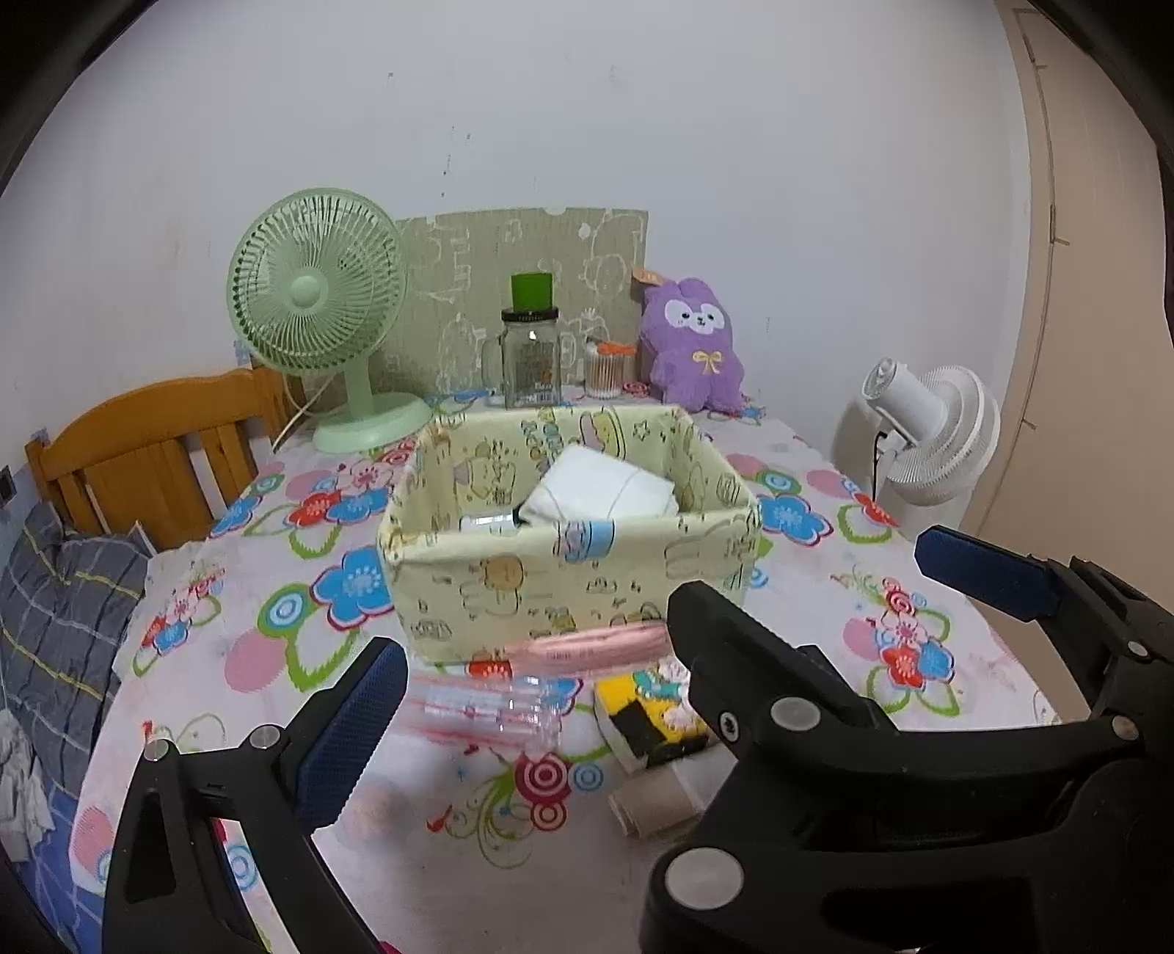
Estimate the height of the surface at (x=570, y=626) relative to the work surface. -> Its height is 3.4cm.
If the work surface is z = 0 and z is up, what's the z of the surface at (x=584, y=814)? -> Its height is 0.0cm.
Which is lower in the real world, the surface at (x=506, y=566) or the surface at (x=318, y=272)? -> It's the surface at (x=506, y=566).
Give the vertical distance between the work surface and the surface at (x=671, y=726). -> Its height is 2.5cm.
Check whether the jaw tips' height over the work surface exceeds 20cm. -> nope
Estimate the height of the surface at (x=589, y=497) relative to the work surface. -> Its height is 7.1cm.
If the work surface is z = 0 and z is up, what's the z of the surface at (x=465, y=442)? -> It's 8.0cm up.
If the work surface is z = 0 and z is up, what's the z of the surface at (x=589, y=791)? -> It's 0.0cm up.
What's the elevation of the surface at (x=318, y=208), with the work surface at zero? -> Its height is 29.6cm.
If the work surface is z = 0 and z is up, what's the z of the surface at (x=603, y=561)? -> Its height is 7.8cm.
